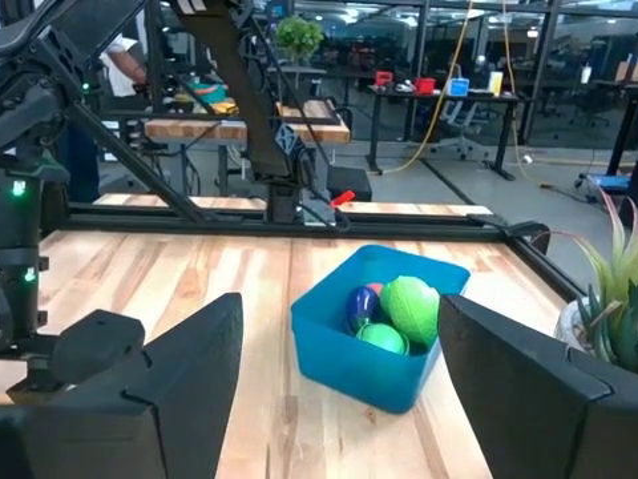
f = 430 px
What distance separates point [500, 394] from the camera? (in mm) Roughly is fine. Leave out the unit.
81
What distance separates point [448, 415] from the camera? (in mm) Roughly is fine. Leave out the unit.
364
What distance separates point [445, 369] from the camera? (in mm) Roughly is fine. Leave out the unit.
416
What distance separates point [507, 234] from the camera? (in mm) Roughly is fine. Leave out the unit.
693
